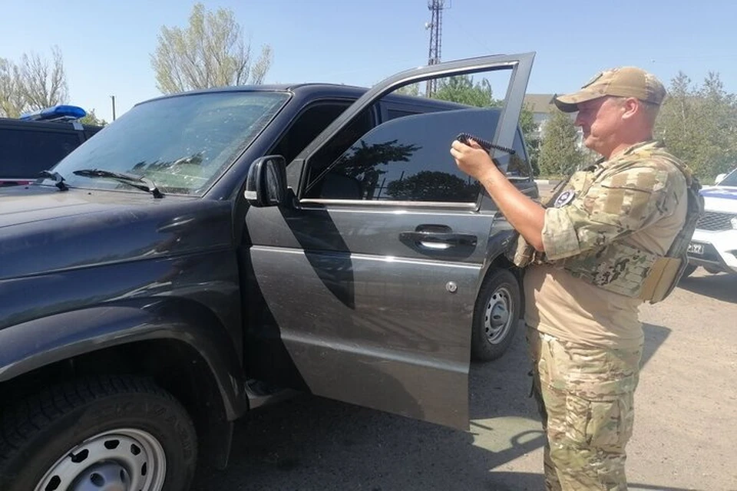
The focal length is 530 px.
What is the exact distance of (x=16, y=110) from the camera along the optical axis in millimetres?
30797

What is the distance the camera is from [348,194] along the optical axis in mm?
2492

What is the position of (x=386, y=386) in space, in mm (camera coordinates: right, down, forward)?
(75, 584, 2182)

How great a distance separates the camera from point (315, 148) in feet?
7.79

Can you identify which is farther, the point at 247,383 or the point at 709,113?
the point at 709,113

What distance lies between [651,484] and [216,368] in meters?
2.30

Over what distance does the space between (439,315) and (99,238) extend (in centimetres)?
129

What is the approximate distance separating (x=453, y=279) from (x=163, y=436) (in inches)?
50.8

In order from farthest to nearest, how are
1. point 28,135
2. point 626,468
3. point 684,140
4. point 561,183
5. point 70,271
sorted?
point 684,140
point 28,135
point 626,468
point 561,183
point 70,271

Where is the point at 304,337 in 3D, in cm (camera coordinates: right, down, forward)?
(-28, 40, 230)

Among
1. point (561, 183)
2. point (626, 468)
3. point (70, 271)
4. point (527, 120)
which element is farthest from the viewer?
point (527, 120)

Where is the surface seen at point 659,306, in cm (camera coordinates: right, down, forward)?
(335, 70, 607)

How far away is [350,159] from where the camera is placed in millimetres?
2529

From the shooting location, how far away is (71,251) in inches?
71.3

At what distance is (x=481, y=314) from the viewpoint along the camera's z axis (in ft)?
12.9

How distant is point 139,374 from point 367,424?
154 cm

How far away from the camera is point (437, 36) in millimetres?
26906

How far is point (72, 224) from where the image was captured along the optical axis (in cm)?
187

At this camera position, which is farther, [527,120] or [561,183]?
[527,120]

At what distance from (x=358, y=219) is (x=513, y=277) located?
243 centimetres

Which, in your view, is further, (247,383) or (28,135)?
(28,135)

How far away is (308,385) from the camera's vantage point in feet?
7.68

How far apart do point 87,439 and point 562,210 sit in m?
1.80
